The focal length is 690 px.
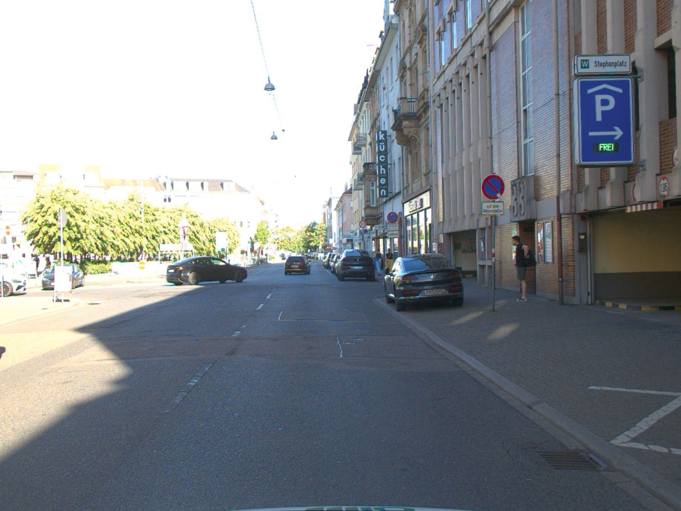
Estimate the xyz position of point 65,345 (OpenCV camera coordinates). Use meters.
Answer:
(-5.19, 1.61, 12.87)

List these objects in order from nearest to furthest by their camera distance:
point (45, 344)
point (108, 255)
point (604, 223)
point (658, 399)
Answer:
point (658, 399) → point (45, 344) → point (604, 223) → point (108, 255)

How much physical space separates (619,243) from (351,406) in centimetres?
1234

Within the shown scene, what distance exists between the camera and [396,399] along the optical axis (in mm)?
7550

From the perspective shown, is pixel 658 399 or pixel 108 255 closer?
pixel 658 399

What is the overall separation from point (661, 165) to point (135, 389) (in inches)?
405

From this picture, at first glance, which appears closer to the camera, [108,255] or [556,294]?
[556,294]

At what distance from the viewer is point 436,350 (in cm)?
1150

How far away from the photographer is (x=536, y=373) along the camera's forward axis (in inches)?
353

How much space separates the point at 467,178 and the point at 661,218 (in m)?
10.9

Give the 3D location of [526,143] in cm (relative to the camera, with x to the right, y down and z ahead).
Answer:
(564, -324, 2096)

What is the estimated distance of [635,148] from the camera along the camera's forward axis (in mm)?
14119

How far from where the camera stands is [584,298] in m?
17.0

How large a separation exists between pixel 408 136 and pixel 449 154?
7.43 metres

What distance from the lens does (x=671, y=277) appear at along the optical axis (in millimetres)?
17339

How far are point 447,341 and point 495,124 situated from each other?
13.0 m

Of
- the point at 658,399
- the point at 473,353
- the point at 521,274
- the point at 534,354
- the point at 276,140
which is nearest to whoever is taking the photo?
the point at 658,399

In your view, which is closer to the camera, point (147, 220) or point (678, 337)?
point (678, 337)

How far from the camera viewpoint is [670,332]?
450 inches

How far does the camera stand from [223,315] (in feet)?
57.5

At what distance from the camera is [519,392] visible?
786cm

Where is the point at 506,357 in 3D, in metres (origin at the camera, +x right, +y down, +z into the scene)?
(2.46, 1.43, 10.27)

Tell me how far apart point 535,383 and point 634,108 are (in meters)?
8.31
